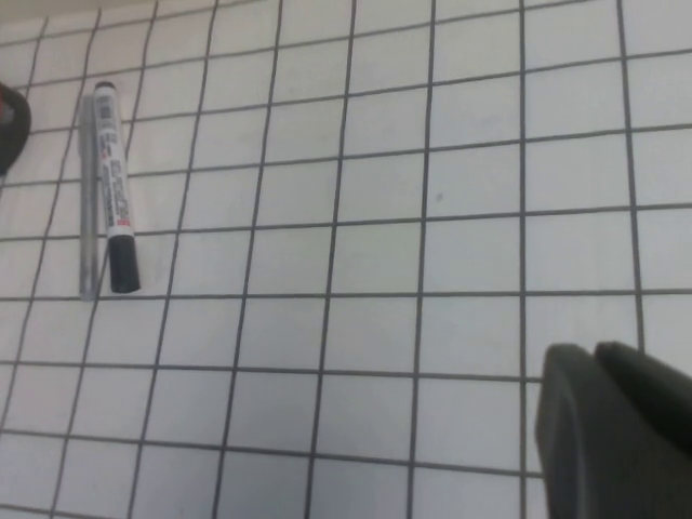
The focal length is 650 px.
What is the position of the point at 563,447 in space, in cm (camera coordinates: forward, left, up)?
(10.0, -3.4, -2.8)

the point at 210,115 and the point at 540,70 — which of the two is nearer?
the point at 540,70

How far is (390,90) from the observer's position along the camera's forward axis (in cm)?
37.8

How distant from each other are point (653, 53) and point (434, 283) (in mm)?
159

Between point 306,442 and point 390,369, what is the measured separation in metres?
0.06

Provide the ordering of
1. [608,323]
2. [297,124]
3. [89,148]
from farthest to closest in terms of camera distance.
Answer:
[89,148] > [297,124] > [608,323]

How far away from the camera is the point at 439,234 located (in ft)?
1.10

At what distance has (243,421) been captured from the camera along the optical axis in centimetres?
33.9

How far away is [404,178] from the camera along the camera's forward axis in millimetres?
354

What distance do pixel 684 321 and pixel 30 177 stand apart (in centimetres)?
40.1

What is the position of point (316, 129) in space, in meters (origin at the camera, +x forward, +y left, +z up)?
(0.385, 0.012, 0.081)

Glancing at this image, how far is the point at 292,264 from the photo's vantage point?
36.0 centimetres

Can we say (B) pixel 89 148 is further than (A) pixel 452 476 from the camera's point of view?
Yes

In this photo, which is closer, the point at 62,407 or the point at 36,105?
the point at 62,407

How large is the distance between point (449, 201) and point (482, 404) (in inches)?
4.15

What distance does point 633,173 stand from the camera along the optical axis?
312 mm

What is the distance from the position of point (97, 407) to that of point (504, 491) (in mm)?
226

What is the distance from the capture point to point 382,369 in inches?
12.69

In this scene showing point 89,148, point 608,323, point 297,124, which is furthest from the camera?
point 89,148

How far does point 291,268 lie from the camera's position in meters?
0.36

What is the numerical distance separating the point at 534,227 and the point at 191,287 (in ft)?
0.63

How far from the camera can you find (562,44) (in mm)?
348

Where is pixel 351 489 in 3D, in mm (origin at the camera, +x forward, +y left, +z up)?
(309, -7, -105)
